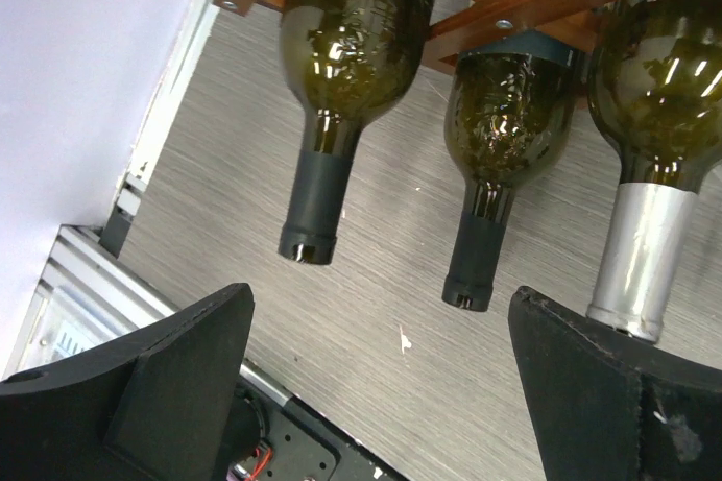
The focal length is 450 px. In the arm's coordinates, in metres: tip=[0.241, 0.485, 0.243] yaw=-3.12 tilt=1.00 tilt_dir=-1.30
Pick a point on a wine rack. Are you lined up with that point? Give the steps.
Wine rack: pixel (512, 8)
Going straight down, the gripper lands at: (458, 287)
Gap right in the picture ≈ 0.043 m
Gap up in the picture ≈ 0.118 m
Picture right, in the arm's axes = (cos(yaw), sin(yaw)) = (cos(-3.12), sin(-3.12)) = (-1.000, -0.022)
Picture up, in the arm's axes = (-sin(yaw), cos(yaw)) = (0.022, -1.000)
Move = gap right × picture right + gap up × picture up = 0.043 × (-1.000, -0.022) + 0.118 × (0.022, -1.000) = (-0.040, -0.119) m
Goal = tip + move = (0.241, 0.485) + (-0.040, -0.119) = (0.201, 0.366) m
Length of the move = √((-0.040)² + (-0.119)²) = 0.126 m
Lined up (within 0.02 m)? 0.126 ≥ 0.02, so no
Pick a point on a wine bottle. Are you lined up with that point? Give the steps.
Wine bottle: pixel (696, 73)
Going straight down, the gripper lands at: (458, 287)
Gap right in the picture ≈ 0.107 m
Gap up in the picture ≈ 0.080 m
Picture right, in the arm's axes = (cos(yaw), sin(yaw)) = (cos(-3.12), sin(-3.12)) = (-1.000, -0.022)
Picture up, in the arm's axes = (-sin(yaw), cos(yaw)) = (0.022, -1.000)
Move = gap right × picture right + gap up × picture up = 0.107 × (-1.000, -0.022) + 0.080 × (0.022, -1.000) = (-0.105, -0.082) m
Goal = tip + move = (0.241, 0.485) + (-0.105, -0.082) = (0.136, 0.403) m
Length of the move = √((-0.105)² + (-0.082)²) = 0.133 m
Lined up (within 0.02 m)? 0.133 ≥ 0.02, so no
